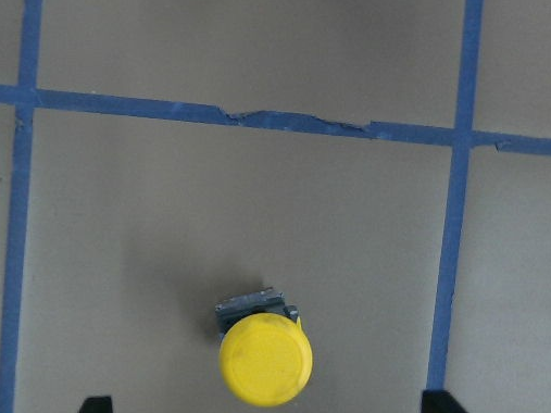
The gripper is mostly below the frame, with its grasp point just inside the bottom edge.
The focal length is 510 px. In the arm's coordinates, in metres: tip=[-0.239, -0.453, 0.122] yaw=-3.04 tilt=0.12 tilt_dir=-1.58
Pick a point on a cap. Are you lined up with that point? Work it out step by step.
Cap: at (265, 358)
Going straight down, the gripper lands at: (254, 365)
Gap right in the picture ≈ 0.005 m
Gap up in the picture ≈ 0.002 m
Picture right, in the arm's axes = (cos(yaw), sin(yaw)) = (cos(-3.04), sin(-3.04)) = (-0.995, -0.101)
Picture up, in the arm's axes = (-sin(yaw), cos(yaw)) = (0.101, -0.995)
Move = gap right × picture right + gap up × picture up = 0.005 × (-0.995, -0.101) + 0.002 × (0.101, -0.995) = (-0.005, -0.002) m
New position = tip + move = (-0.239, -0.453) + (-0.005, -0.002) = (-0.244, -0.455) m
Distance to move = √((-0.005)² + (-0.002)²) = 0.005 m
Lined up (within 0.02 m)? 0.005 < 0.02, so yes
